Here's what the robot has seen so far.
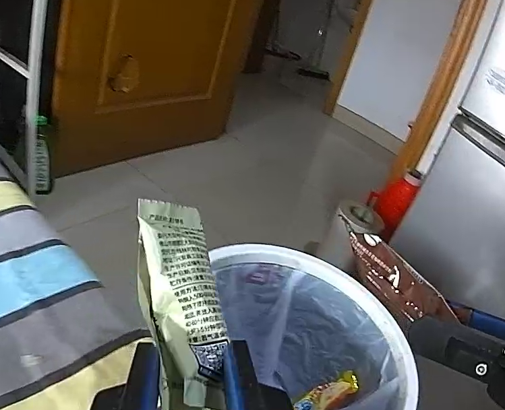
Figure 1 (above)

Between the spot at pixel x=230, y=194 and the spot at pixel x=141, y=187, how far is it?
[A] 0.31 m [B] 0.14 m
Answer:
A
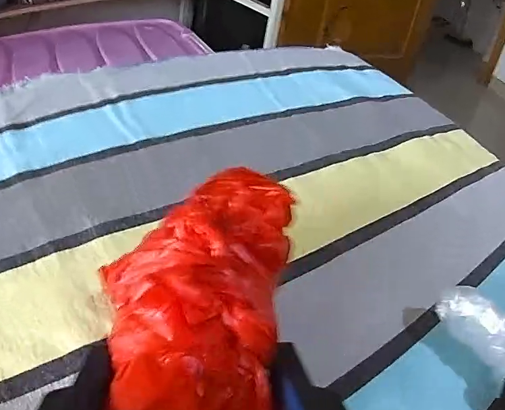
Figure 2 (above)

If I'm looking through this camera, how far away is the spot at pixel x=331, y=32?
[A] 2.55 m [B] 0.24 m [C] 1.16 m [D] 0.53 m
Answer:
C
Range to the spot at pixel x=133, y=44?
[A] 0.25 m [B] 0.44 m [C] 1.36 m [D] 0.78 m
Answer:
D
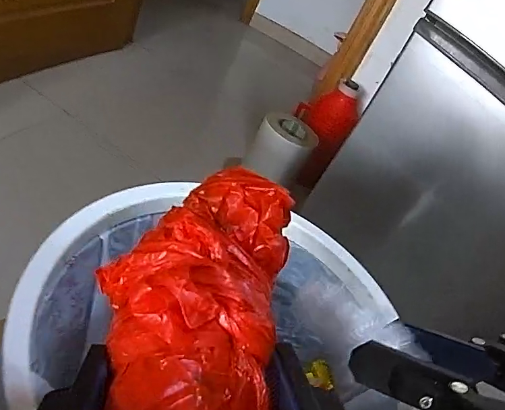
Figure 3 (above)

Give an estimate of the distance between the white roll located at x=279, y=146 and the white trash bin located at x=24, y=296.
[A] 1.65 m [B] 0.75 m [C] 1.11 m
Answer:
B
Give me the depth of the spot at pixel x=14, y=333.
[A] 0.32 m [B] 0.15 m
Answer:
B
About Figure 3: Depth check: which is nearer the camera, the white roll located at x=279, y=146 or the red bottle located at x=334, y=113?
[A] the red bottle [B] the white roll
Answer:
B
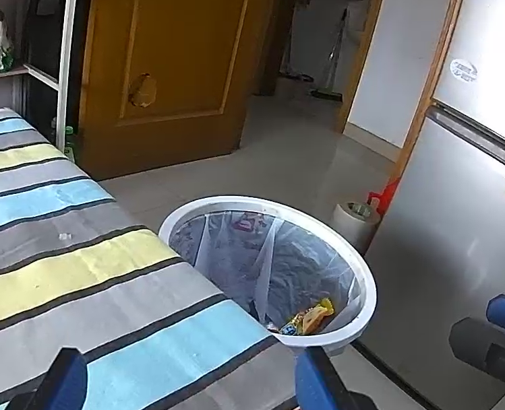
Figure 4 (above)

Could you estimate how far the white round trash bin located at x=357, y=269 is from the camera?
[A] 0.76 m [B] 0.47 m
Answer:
B
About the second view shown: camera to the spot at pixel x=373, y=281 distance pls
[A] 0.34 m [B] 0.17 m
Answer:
B
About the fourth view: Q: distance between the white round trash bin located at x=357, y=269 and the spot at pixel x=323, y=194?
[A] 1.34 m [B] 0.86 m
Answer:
A
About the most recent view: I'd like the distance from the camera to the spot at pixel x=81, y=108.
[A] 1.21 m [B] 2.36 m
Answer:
A
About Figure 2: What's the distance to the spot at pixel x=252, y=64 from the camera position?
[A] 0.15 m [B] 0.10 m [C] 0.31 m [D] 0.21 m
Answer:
C
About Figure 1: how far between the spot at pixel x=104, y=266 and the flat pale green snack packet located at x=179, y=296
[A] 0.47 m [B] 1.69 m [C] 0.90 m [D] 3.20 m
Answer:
C
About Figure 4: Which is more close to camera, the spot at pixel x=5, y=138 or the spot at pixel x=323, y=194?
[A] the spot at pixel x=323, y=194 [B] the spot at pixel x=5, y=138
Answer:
B
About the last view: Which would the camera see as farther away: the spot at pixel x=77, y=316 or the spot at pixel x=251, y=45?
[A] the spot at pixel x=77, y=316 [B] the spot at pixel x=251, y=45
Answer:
B
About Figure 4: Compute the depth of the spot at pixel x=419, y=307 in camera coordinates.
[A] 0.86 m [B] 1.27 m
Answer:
A
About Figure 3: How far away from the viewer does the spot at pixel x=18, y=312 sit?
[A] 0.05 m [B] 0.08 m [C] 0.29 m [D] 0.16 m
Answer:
D
